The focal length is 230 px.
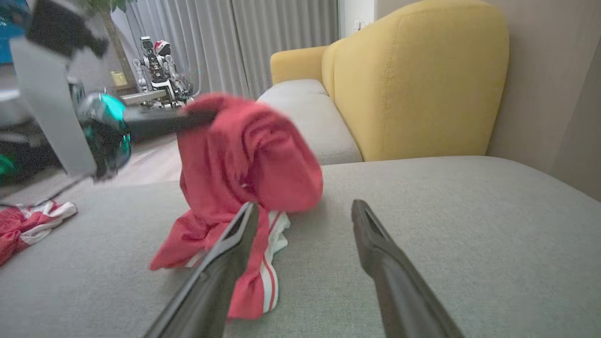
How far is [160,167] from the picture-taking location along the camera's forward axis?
1632mm

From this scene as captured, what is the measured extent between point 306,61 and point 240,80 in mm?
1411

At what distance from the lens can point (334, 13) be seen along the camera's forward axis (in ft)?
10.329

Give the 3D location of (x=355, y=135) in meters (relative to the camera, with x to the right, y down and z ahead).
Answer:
(0.183, -0.106, 0.765)

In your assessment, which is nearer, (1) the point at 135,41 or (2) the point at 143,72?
(2) the point at 143,72

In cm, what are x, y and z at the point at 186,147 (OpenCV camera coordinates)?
(-11.8, -2.2, 24.1)

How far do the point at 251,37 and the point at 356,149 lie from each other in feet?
10.827

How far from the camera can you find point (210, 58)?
3428 millimetres

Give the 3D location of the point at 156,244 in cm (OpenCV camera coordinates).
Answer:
(-19.3, 10.3, 31.1)

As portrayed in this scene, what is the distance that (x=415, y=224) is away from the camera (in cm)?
28.9

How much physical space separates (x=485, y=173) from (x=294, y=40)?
3.490 meters

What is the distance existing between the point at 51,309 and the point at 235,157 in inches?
10.53

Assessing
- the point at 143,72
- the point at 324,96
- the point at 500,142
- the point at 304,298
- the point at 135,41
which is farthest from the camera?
the point at 135,41

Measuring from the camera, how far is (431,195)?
13.38 inches

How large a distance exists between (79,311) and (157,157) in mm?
1867

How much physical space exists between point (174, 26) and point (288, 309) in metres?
4.109

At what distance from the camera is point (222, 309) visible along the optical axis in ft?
0.222

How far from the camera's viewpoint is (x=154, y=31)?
10.724ft

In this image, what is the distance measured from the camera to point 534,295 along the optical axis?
193 millimetres

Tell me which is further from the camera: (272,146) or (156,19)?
(156,19)

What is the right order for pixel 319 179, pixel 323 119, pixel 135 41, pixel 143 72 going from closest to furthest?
pixel 319 179
pixel 323 119
pixel 143 72
pixel 135 41

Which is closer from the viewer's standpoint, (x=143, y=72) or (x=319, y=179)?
(x=319, y=179)

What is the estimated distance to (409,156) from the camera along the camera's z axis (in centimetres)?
59.0
